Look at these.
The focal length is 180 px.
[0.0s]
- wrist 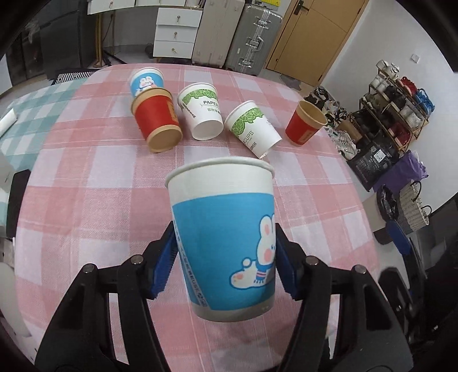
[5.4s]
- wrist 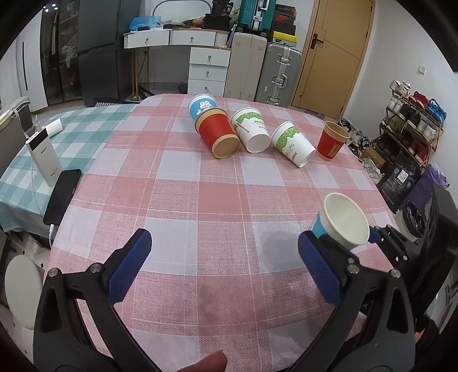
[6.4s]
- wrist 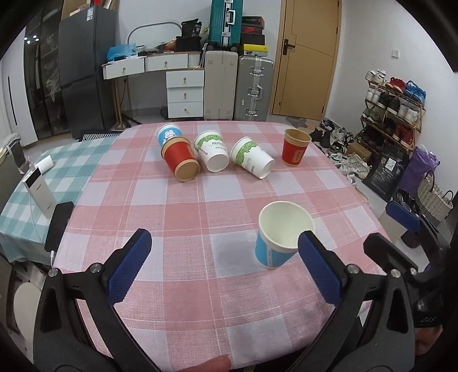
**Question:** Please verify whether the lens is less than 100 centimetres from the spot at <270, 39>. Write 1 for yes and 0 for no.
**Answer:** 0

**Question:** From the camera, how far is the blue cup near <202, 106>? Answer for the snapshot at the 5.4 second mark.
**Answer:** 37.6 centimetres

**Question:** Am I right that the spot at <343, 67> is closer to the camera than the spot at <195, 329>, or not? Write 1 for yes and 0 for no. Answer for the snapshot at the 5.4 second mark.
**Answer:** 0

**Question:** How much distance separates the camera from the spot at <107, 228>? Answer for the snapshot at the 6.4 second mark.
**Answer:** 26.8 centimetres

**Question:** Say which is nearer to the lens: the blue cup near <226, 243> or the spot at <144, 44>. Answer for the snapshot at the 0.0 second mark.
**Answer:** the blue cup near <226, 243>

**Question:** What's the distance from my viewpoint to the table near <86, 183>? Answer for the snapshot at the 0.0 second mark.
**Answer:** 20.3 centimetres

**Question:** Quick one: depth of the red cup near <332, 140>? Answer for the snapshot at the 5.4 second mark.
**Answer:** 37.0 centimetres

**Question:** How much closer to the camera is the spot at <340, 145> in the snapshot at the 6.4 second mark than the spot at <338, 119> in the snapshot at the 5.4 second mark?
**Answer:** 76.8 centimetres

